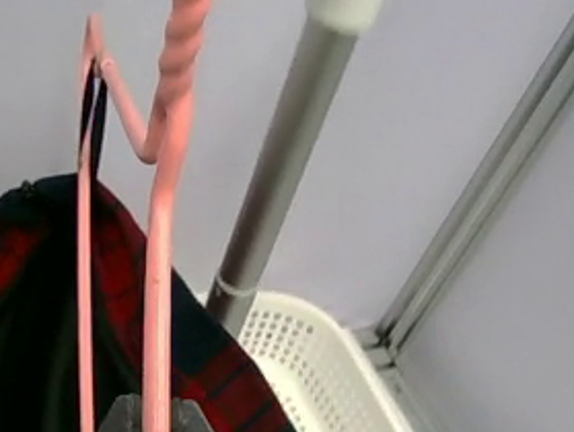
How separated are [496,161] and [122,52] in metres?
0.41

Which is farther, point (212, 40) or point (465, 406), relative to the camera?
point (465, 406)

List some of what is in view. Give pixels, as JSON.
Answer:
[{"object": "pink wire hanger", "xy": [163, 208]}]

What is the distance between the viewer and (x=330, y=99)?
1.040ft

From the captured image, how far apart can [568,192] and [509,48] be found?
0.15m

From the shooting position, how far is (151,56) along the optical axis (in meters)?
0.56

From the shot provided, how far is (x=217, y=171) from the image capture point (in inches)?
26.07

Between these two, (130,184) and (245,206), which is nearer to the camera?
(245,206)

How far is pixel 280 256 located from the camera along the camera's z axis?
30.71 inches

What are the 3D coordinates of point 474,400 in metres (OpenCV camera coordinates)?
(0.199, 0.198, 0.873)

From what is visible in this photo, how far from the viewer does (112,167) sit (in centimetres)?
60.6

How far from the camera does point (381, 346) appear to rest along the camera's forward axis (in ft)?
3.15

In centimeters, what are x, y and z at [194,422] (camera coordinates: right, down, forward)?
(-1.5, 3.3, 12.4)

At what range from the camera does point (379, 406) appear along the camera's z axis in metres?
0.73

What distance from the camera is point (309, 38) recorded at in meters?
0.30

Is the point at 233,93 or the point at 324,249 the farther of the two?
the point at 324,249

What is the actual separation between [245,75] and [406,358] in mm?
469

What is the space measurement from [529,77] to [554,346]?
25.0 centimetres
